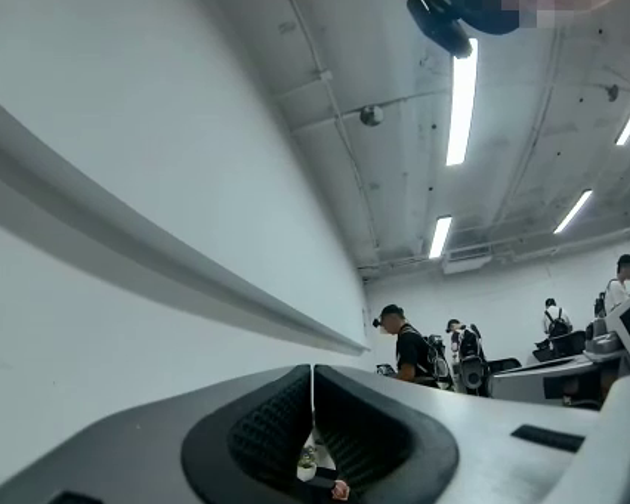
### From the point at column 235, row 283, how far is the point at column 219, row 311 (centimeters)?
Going straight from the point at column 235, row 283 to the point at column 219, row 311 covers 14 cm.

### From the point at column 491, row 231, how far is the point at column 374, row 342 (centimeters)?
Going straight from the point at column 491, row 231 to the point at column 374, row 342 covers 331 cm.

### From the point at column 469, row 361, how far is the point at column 113, row 272 (centimeters)?
Going straight from the point at column 469, row 361 to the point at column 113, row 272 covers 357 cm.

### What distance separates the point at column 469, row 361 from the camera (centimeters)?
The estimated depth of the point at column 469, row 361 from the camera is 247 cm.

### Range to the point at column 113, row 272 (centimeters)?
Measured from the camera, the point at column 113, row 272 is 50 cm away.

### Depth check: which is nearer the camera, the point at column 491, row 231 or the point at column 235, row 283?
Weighing the point at column 491, row 231 against the point at column 235, row 283 for camera distance, the nearer is the point at column 235, row 283.

### Tell me how far into the scene the point at column 228, row 312 sits, measured from the camera. Use centimeters.
The camera is separated from the point at column 228, row 312 by 94 cm.

### What depth does the camera see the point at column 374, row 342 at (centimeters)?
Measured from the camera, the point at column 374, row 342 is 425 cm away.

